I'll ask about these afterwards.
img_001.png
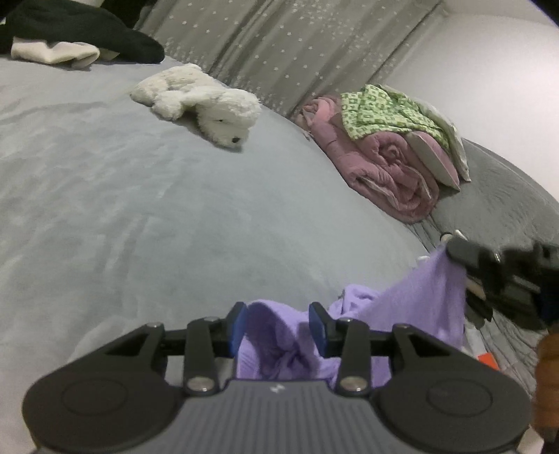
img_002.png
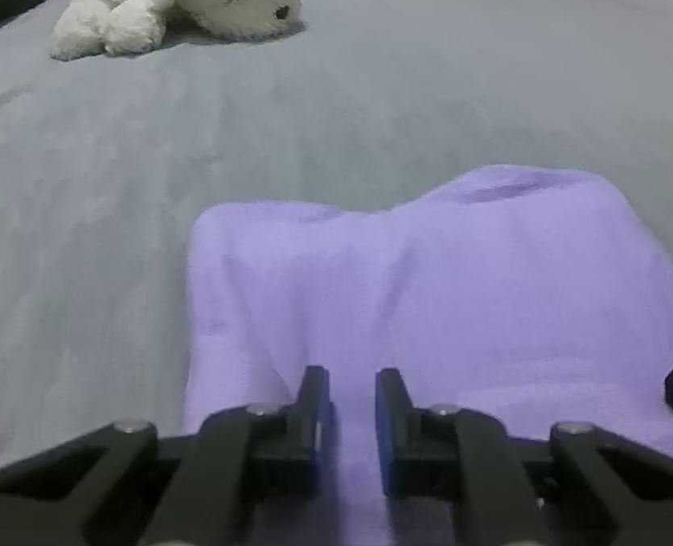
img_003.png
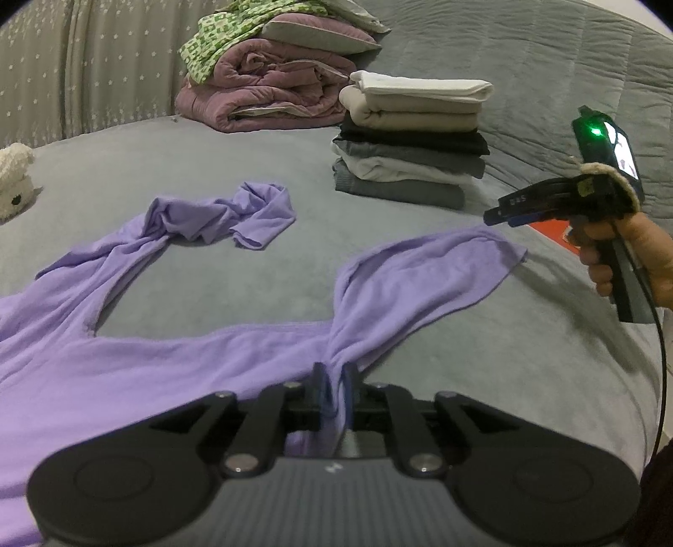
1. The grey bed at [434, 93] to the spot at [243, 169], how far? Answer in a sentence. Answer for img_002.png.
It comes to 174 mm.
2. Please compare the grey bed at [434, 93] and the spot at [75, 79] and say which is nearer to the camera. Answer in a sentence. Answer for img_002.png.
Pretty sure it's the grey bed at [434, 93].
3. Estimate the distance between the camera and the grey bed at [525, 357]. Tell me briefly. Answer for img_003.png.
About 201 mm from the camera.
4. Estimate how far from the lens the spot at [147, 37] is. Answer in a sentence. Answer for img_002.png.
The camera is 529 mm from the spot at [147, 37].
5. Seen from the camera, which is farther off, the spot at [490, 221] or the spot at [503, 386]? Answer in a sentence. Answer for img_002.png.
The spot at [490, 221] is more distant.
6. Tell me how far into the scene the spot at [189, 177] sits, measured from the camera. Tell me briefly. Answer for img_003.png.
Estimated at 423 mm.
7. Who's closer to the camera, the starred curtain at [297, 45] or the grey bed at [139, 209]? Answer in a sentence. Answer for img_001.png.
The nearer one is the grey bed.
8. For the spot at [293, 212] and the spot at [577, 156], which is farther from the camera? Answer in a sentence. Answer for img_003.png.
The spot at [577, 156] is farther.
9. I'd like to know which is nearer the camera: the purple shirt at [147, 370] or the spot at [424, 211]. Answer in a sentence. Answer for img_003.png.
I'd say the purple shirt at [147, 370].
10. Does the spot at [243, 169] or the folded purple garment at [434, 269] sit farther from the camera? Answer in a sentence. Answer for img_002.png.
The spot at [243, 169] is more distant.
